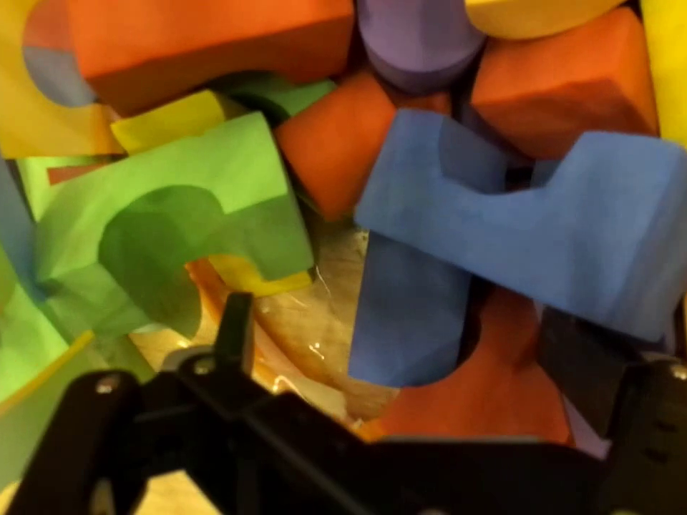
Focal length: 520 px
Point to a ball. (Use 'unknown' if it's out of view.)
unknown
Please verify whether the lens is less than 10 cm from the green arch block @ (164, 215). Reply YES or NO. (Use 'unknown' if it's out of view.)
NO
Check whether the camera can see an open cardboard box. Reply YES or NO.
NO
